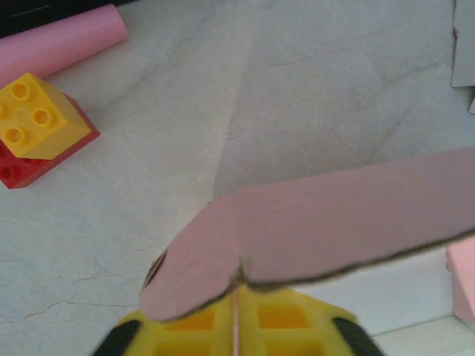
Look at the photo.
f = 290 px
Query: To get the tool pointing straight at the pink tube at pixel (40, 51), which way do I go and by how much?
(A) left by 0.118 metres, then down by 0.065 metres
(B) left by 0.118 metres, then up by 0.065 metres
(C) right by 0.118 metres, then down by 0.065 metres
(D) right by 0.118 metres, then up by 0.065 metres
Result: (B)
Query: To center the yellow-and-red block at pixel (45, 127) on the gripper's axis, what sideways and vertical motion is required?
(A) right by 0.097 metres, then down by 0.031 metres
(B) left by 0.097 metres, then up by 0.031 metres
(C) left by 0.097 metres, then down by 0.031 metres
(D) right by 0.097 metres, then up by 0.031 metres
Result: (B)
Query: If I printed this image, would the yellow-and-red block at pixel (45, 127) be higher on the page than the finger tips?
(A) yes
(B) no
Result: (A)
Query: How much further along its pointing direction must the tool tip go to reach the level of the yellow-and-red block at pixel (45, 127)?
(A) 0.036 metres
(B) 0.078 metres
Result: (B)
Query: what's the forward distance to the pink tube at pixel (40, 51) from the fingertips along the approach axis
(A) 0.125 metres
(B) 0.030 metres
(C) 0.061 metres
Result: (A)
